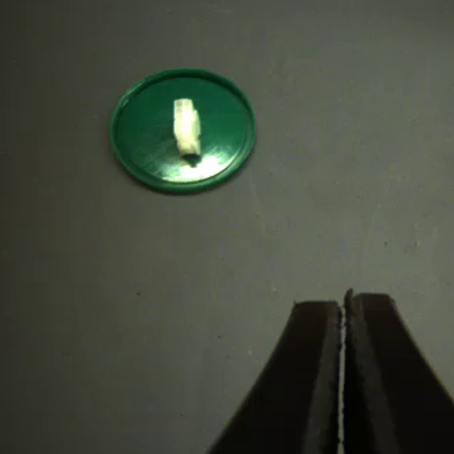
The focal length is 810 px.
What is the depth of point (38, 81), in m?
0.404
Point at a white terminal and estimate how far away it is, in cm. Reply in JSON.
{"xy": [184, 129], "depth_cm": 37.5}
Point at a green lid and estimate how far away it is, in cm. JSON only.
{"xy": [220, 132], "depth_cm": 40.1}
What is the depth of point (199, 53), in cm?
41.8
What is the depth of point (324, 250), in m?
0.384
